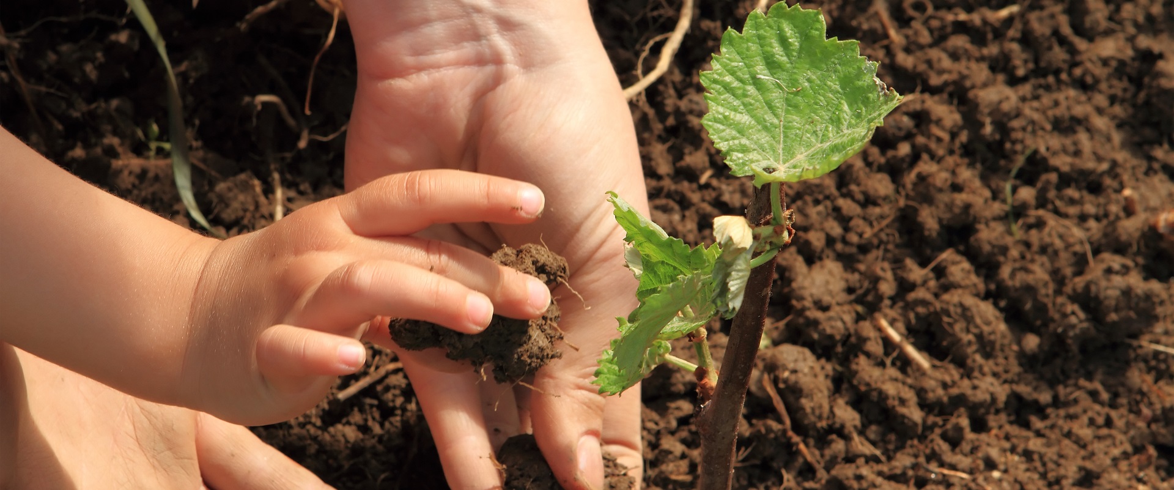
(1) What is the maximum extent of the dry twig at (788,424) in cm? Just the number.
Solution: 3.6
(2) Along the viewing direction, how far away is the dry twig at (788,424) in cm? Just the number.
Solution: 36.6
